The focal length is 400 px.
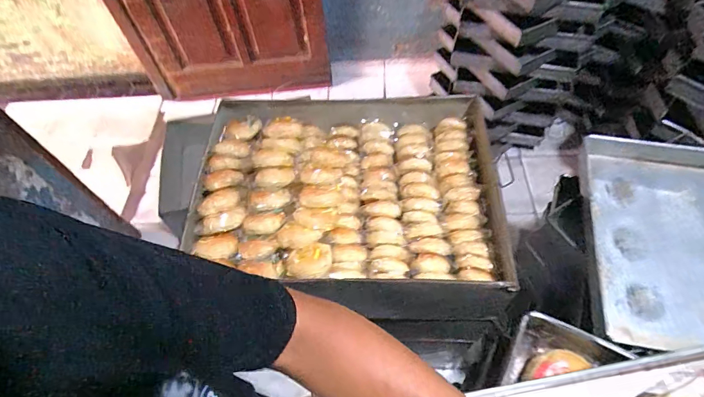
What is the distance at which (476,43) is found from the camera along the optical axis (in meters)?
1.42

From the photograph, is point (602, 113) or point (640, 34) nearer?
point (640, 34)

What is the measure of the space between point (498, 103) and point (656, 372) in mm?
1302

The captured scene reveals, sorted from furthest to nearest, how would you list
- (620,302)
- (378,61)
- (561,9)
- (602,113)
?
(378,61) → (602,113) → (561,9) → (620,302)

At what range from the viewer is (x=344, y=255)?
83.9 centimetres

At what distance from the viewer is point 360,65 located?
1.78 meters

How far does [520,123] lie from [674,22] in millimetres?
556

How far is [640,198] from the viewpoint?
83.6cm

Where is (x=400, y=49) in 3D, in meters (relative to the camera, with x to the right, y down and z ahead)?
(0.206, -0.637, 1.700)

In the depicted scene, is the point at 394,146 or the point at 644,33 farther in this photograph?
the point at 644,33

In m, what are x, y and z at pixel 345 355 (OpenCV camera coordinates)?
(-0.006, 0.144, 0.363)

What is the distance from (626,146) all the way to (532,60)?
0.68 m

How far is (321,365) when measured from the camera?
1.186 feet

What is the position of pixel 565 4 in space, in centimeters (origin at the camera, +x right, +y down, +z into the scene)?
(68.3, -62.0, 126.8)

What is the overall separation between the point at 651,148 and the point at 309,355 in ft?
3.09

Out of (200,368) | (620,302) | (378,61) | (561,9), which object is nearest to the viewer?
(200,368)

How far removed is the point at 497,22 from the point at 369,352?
132.0cm

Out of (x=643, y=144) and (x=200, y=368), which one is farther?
(x=643, y=144)

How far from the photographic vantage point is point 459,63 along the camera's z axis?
60.26 inches

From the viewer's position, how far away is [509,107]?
157.6 cm

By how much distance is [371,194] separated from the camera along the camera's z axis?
92.3cm

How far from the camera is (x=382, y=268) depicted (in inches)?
32.90

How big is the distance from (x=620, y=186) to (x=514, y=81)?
80.5 centimetres
